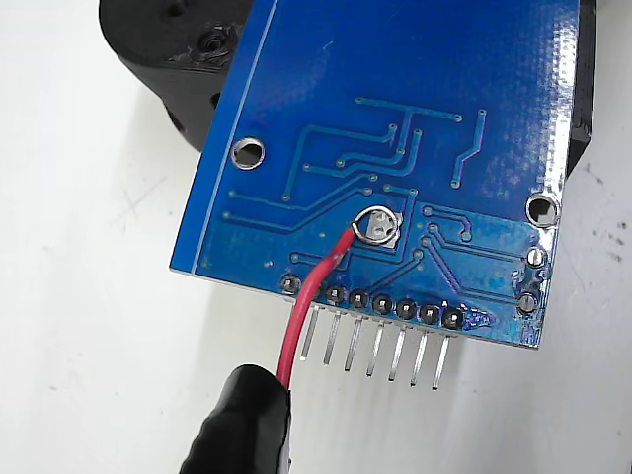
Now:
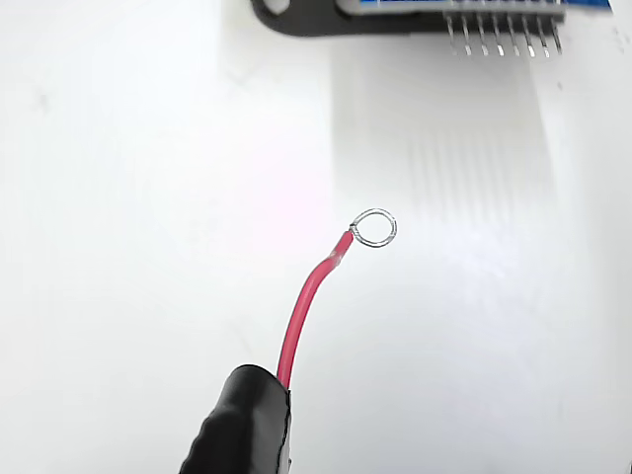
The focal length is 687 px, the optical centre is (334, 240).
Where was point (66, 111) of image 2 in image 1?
out of view
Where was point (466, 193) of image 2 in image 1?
[329, 428]
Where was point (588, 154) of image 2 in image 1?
[496, 411]
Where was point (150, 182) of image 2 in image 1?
[29, 311]
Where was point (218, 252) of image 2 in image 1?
[75, 412]
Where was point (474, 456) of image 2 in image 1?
out of view
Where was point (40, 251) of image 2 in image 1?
out of view
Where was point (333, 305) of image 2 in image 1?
out of view
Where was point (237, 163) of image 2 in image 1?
[107, 318]
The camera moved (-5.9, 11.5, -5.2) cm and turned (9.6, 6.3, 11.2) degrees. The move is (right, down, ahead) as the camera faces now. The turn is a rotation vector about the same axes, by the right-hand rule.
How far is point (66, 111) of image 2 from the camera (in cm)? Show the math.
In image 1: out of view, so can't triangulate
Depth by eye ≈ 29.0 cm
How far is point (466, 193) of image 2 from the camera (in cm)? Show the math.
In image 1: (329, 428)
Lens distortion: too large to triangulate
Depth by eye ≈ 25.4 cm
